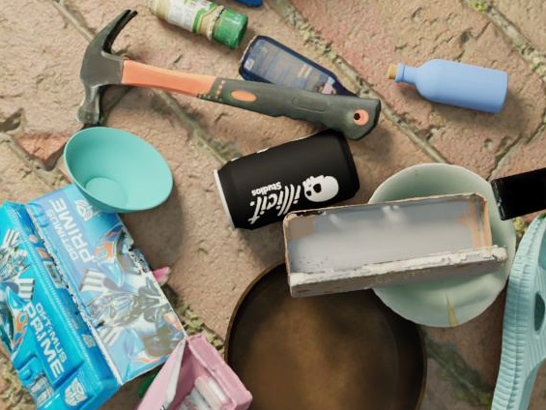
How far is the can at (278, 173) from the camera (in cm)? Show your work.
Opposite edges: (222, 202), (353, 159)
Real span across the line of sight ~ 15.1 cm
Span in the image = sqrt((353 - 222)**2 + (202 - 159)**2) = 138 px
Focal length ~ 890 px
Depth = focal length * real span / span in the image = 890 * 15.1 / 138 = 97.4 cm
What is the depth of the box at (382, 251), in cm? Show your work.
Opposite edges: (287, 275), (505, 248)
Real span across the line of sight ~ 22.4 cm
Span in the image = sqrt((505 - 287)**2 + (275 - 248)**2) = 220 px
Depth = focal length * real span / span in the image = 890 * 22.4 / 220 = 90.6 cm
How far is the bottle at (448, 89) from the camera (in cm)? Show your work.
Opposite edges: (389, 69), (507, 93)
Real span across the line of sight ~ 13.5 cm
Span in the image = sqrt((507 - 389)**2 + (93 - 69)**2) = 120 px
Depth = focal length * real span / span in the image = 890 * 13.5 / 120 = 100.1 cm
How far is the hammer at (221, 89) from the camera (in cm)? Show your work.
Opposite edges: (82, 85), (378, 100)
Real span across the line of sight ~ 31.9 cm
Span in the image = sqrt((378 - 82)**2 + (100 - 85)**2) = 296 px
Depth = focal length * real span / span in the image = 890 * 31.9 / 296 = 95.9 cm
